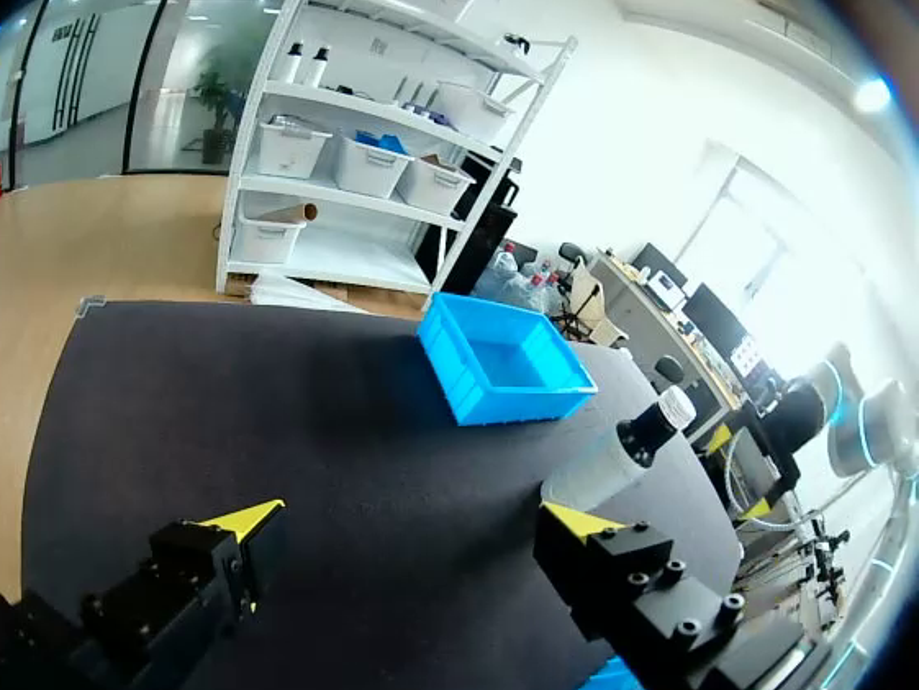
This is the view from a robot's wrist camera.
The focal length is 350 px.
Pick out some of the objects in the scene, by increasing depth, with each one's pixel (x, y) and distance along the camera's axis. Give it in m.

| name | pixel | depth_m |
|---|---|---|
| white bottle | [621, 456] | 0.286 |
| blue plastic bin | [492, 361] | 0.517 |
| white metal shelf | [395, 113] | 0.992 |
| white plastic bin | [285, 149] | 1.018 |
| white plastic bin | [477, 115] | 1.099 |
| white metal shelf | [318, 189] | 1.143 |
| white plastic bin | [361, 167] | 1.153 |
| cardboard tube | [303, 212] | 1.235 |
| white plastic bin | [254, 240] | 1.256 |
| white plastic bin | [425, 184] | 1.299 |
| white metal shelf | [318, 253] | 1.543 |
| office desk | [654, 333] | 2.074 |
| computer monitor | [651, 258] | 2.287 |

